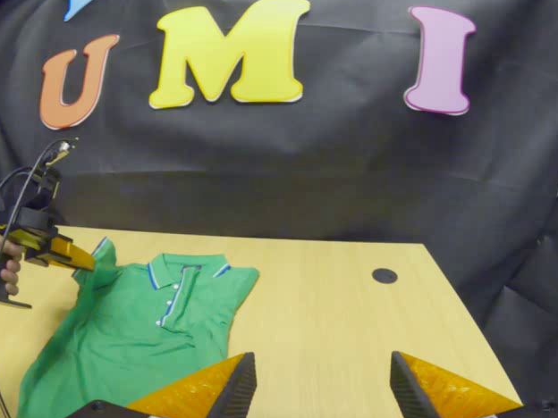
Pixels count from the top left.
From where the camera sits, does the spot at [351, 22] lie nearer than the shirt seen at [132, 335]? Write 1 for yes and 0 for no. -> 0
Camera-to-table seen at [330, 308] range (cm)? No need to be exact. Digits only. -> 45
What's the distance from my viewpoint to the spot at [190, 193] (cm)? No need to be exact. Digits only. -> 66
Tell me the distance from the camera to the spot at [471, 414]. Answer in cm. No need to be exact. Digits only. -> 6
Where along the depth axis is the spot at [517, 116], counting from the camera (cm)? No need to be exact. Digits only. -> 48
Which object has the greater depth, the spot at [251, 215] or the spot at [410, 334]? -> spot at [251, 215]
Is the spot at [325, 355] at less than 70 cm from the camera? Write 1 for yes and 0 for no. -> 1
